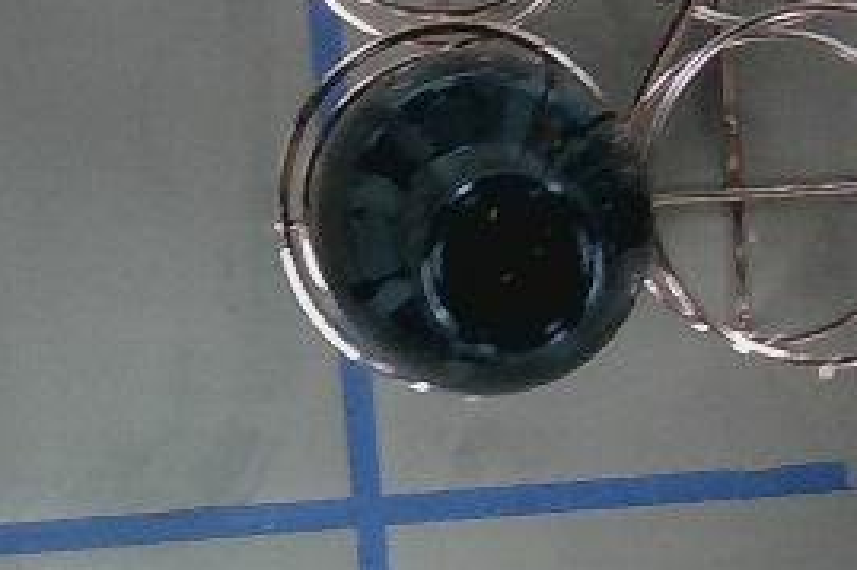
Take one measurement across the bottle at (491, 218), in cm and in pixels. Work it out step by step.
Actual size ≈ 6.9 cm
Edges: (312, 240), (647, 199)
Size in the image = √((647 − 312)² + (240 − 199)²) = 337 px
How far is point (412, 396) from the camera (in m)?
0.46
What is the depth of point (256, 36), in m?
0.45
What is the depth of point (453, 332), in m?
0.21
